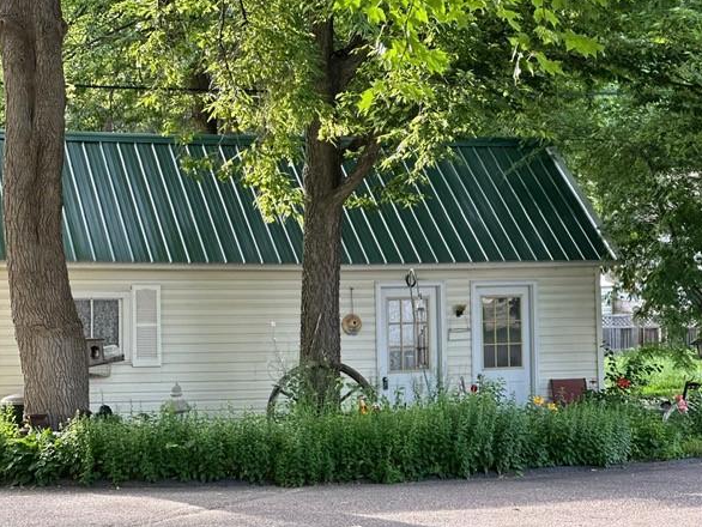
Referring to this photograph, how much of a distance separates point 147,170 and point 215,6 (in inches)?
154

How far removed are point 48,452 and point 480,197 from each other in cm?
904

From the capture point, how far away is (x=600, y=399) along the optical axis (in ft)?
52.2

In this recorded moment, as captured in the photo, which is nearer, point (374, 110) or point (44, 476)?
point (44, 476)

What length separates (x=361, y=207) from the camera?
647 inches

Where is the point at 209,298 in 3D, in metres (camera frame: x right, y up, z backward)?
(-1.99, -0.50, -16.08)

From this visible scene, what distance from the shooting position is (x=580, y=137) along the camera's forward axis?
18.4m

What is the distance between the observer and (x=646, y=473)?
1221 centimetres

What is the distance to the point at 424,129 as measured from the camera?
12.6m

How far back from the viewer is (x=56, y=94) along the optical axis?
12730 millimetres

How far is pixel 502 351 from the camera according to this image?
57.4 feet

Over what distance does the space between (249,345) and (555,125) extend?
20.1ft

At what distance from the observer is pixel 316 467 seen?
11.3 metres

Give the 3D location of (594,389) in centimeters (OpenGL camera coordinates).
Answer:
(374, -194, -1764)

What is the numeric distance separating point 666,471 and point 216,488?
4.85m

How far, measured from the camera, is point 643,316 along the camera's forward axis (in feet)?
61.6

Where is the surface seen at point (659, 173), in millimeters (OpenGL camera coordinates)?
(4746, 1392, -17673)

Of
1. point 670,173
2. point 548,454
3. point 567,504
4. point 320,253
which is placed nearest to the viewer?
point 567,504

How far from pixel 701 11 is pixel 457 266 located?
5721 mm

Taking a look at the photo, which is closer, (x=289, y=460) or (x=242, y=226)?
(x=289, y=460)

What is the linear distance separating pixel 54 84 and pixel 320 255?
402 cm

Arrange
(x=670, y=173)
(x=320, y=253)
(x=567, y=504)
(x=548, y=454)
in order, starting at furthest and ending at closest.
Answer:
(x=670, y=173) > (x=320, y=253) > (x=548, y=454) > (x=567, y=504)

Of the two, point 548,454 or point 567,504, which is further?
point 548,454
